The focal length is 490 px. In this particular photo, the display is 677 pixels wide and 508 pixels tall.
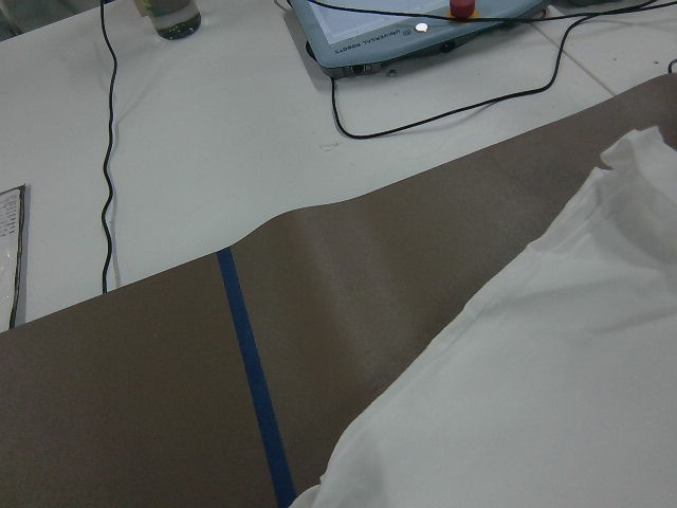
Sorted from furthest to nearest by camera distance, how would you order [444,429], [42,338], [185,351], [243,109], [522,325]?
[243,109]
[42,338]
[185,351]
[522,325]
[444,429]

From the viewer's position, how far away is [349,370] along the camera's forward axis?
27.6cm

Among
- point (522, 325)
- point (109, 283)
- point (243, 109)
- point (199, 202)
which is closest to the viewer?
point (522, 325)

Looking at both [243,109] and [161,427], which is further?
[243,109]

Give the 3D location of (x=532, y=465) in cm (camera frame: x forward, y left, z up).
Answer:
(23.3, -9.2, -9.9)

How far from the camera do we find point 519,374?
0.850ft

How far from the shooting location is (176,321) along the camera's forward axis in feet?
1.030

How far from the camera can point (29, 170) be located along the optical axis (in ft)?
1.974

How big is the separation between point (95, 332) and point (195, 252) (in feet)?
0.567

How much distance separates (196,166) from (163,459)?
36.4 centimetres

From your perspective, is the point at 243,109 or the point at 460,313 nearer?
the point at 460,313

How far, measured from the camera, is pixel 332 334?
290 millimetres

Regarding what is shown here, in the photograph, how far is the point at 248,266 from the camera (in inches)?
12.95

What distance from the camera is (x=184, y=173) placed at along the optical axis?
0.552 m

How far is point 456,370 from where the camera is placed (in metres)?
0.266

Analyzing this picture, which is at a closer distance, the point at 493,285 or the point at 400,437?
the point at 400,437

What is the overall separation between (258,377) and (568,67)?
484 mm

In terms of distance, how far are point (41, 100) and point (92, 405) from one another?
57.0 cm

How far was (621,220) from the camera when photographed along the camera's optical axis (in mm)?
294

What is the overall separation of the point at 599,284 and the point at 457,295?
79 mm

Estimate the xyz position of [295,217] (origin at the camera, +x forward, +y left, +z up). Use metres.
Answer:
(0.344, 0.030, 0.028)

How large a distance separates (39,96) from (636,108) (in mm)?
732

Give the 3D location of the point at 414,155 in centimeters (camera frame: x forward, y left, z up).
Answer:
(50.7, -7.7, 10.5)
